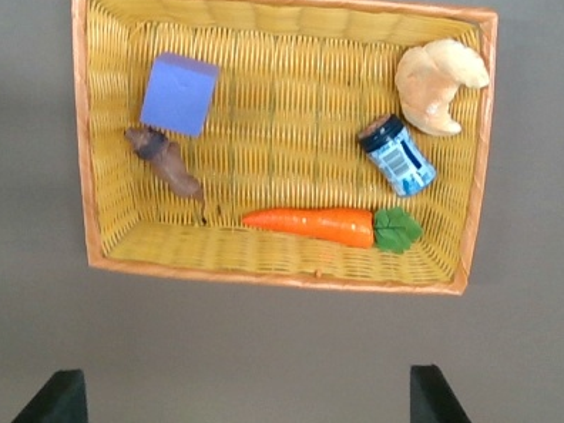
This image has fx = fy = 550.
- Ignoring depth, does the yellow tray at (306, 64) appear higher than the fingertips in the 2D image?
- Yes
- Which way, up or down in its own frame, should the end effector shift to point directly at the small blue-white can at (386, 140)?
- Up
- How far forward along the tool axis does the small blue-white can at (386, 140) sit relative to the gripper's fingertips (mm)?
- 392 millimetres
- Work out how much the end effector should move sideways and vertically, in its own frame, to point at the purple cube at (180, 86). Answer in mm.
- Left 86 millimetres / up 101 millimetres
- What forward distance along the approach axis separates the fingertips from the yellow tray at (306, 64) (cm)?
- 42.7 centimetres
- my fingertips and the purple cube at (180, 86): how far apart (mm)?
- 393 millimetres
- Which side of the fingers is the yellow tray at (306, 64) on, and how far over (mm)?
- Right 36 millimetres
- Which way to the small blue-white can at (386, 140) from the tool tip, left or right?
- Right
